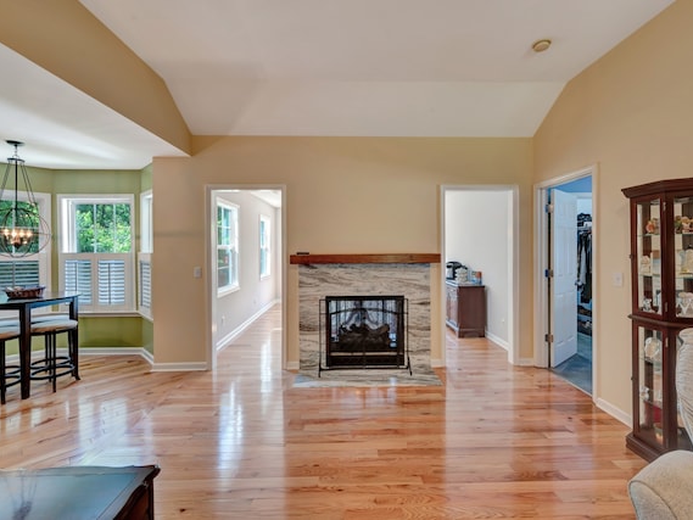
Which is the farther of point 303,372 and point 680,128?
point 303,372

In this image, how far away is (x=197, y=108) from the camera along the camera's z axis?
360 centimetres

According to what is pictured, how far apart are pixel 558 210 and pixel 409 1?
289 cm

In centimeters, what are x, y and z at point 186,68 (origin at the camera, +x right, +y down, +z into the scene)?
(-141, -169, 307)

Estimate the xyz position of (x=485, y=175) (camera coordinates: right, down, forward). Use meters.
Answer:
(1.62, -0.98, 4.04)

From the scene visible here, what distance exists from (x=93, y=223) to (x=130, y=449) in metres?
3.43

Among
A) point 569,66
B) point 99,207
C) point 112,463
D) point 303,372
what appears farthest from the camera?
point 99,207

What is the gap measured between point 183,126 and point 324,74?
1.66 meters

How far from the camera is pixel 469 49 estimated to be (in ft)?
9.13

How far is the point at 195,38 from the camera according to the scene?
2645mm

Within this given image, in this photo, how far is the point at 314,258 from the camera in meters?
3.87

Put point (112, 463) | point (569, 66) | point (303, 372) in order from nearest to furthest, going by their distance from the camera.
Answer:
point (112, 463)
point (569, 66)
point (303, 372)

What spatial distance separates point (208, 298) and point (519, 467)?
336 cm

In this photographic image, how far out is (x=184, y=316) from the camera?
13.2ft

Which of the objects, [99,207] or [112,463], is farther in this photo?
[99,207]

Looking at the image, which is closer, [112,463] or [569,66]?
[112,463]

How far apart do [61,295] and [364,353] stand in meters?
3.48

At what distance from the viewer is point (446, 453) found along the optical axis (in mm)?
2354

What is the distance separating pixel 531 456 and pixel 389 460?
0.96 metres

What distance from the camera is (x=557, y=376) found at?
12.3ft

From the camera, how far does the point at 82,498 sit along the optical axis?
1.11m

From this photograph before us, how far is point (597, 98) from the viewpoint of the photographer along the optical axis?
3.01 m

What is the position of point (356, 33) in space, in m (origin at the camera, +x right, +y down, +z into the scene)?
(0.07, -1.70, 2.60)
